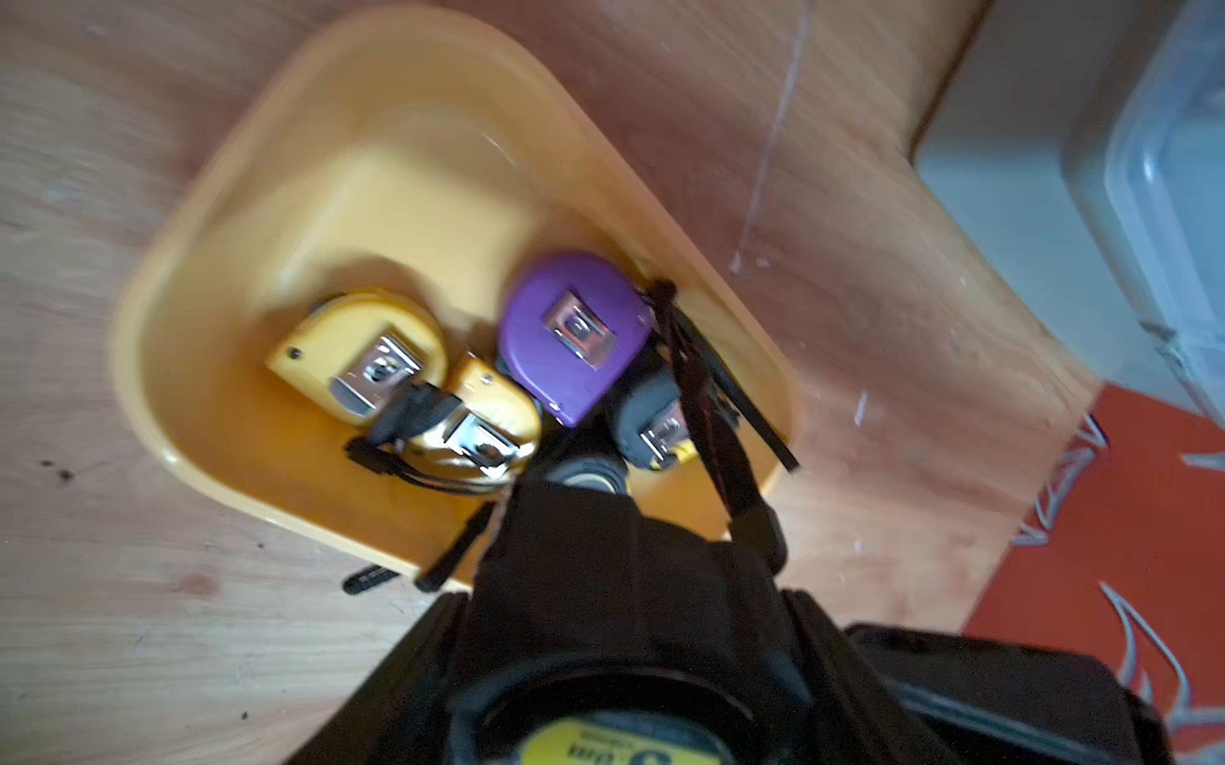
<question>How far from the camera would you say the purple tape measure is? I need it in centimetres. A rough figure will do.</question>
<answer>approximately 20 centimeters</answer>
<question>Does the purple tape measure measure wider than 10 centimeters across? (Y/N)</question>
<answer>N</answer>
<question>depth of the shallow yellow plastic tub
I need it in centimetres. A rough figure will do.</question>
<answer>approximately 18 centimeters</answer>
